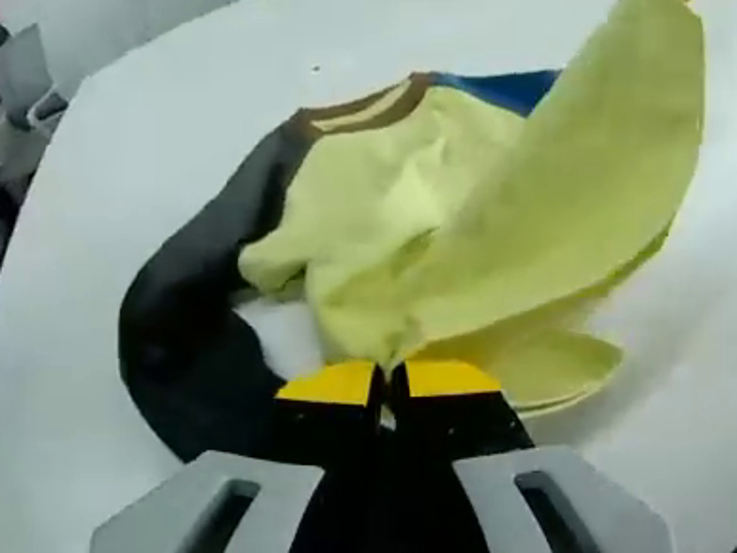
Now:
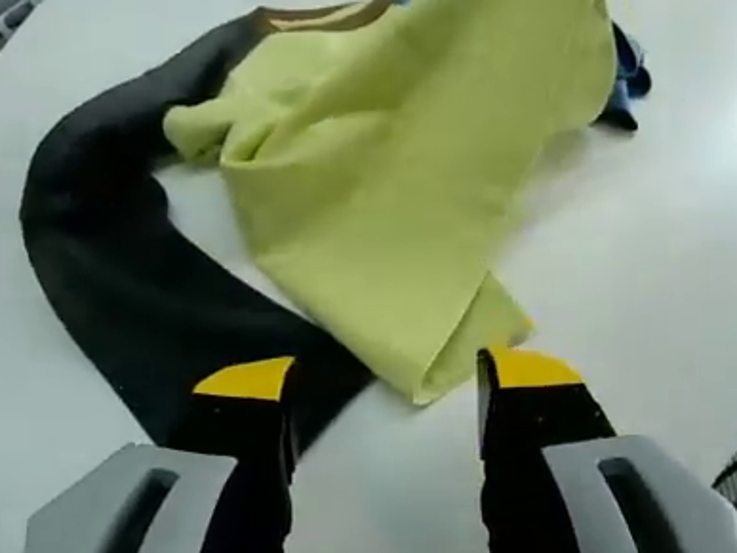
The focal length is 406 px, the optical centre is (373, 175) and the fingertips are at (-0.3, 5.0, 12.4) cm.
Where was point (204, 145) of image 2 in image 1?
[282, 282]
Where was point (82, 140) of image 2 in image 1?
[166, 293]
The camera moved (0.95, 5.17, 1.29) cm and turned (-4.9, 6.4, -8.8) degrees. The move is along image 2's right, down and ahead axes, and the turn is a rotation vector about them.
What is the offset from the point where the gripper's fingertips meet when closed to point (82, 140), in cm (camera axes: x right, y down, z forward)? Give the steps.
Match in image 1: (166, 293)
Lens distortion: too large to triangulate
Depth by eye ≈ 18.6 cm
Right of the camera ≈ -16.5 cm
Down from the camera ≈ -2.0 cm
Offset = (right, down, depth) - fingertips = (-16.5, -2.0, 18.6) - (-0.3, 5.0, 12.4) = (-16.2, -7.0, 6.2) cm
Is that point where the fingertips would close? no
